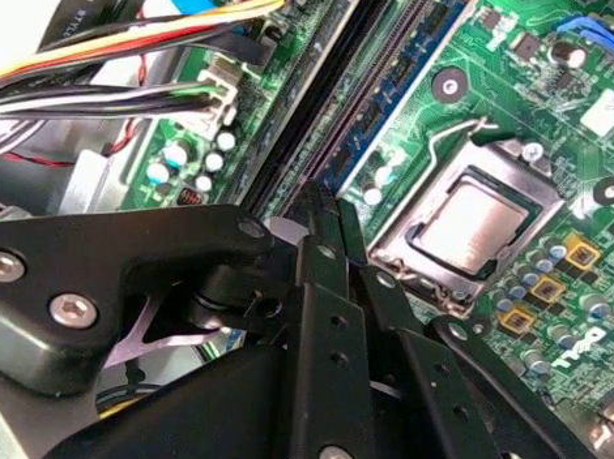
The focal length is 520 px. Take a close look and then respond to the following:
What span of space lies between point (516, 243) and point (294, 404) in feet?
0.50

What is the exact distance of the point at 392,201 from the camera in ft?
0.64

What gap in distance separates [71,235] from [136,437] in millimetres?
39

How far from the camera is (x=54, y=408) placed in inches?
2.71

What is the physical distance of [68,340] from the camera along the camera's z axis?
67mm

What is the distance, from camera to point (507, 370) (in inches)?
4.59

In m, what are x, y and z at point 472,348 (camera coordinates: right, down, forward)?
(0.038, 0.028, 0.120)

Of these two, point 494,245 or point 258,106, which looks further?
point 494,245

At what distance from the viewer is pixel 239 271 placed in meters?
0.11

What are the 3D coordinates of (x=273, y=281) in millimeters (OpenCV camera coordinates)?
(-8, 12, 116)

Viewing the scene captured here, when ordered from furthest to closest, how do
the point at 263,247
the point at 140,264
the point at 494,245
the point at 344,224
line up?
the point at 494,245, the point at 344,224, the point at 263,247, the point at 140,264

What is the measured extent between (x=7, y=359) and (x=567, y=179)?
0.19 m

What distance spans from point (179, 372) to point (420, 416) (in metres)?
0.19

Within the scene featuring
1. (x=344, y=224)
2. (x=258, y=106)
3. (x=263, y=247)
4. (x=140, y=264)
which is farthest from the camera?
(x=258, y=106)

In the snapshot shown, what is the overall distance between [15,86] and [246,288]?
0.08 metres

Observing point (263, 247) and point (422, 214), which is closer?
point (263, 247)

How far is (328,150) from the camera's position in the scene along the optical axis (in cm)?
18.5

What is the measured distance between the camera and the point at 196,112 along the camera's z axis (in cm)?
15.0

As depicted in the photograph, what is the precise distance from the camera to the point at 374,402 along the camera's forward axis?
9.3 centimetres

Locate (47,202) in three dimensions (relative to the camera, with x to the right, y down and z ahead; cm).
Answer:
(-10.8, -1.1, 21.1)

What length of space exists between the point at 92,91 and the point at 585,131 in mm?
161

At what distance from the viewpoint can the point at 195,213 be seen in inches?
4.44

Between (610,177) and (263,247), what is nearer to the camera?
(263,247)
